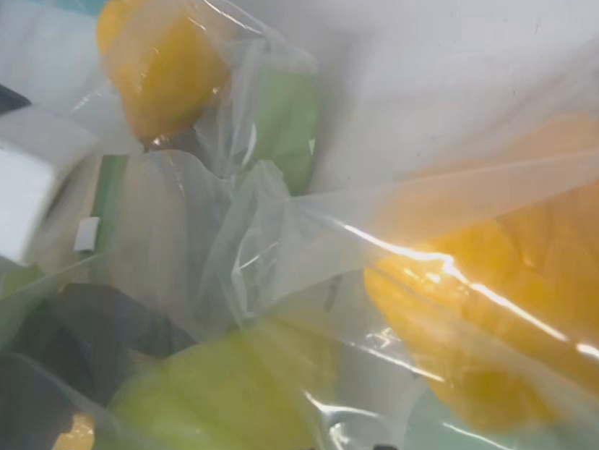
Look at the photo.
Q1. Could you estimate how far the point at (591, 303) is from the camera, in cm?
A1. 12.7 centimeters.

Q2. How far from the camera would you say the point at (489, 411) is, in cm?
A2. 14.1 centimeters.

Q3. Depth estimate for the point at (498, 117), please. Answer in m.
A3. 0.172 meters.

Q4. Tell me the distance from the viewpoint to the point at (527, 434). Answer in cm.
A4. 13.9 centimeters.

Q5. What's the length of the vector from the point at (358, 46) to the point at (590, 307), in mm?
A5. 138 millimeters.

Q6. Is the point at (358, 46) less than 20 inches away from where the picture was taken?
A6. Yes.

